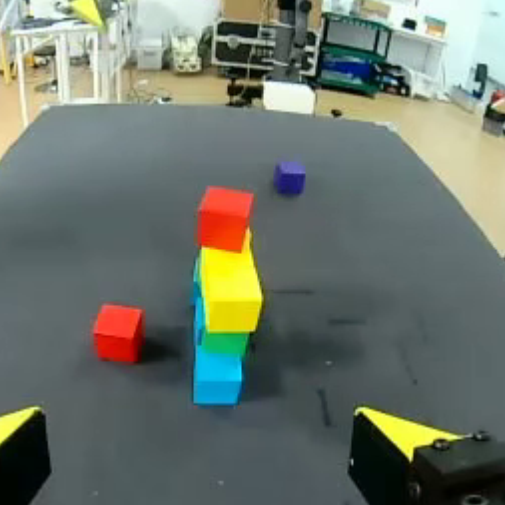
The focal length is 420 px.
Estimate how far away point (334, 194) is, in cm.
52.8
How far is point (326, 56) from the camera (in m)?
3.814
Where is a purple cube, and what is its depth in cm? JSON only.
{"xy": [288, 180], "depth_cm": 50.9}
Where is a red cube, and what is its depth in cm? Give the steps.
Position in the image: (226, 206)
Endpoints: (219, 249), (228, 189)
Span in the image = √((228 − 219)² + (249 − 189)²) = 61 px
Physical span ≈ 3.9 cm
Depth = focal length × physical span ÷ span in the image = 420 × 3.9 ÷ 61 = 26.9 cm
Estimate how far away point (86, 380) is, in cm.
29.2
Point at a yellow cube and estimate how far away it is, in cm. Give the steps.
Position in the image: (230, 280)
Endpoints: (228, 252), (234, 331)
Span in the image = √((234 − 228)² + (331 − 252)²) = 79 px
Physical span ≈ 5.1 cm
Depth = focal length × physical span ÷ span in the image = 420 × 5.1 ÷ 79 = 27.1 cm
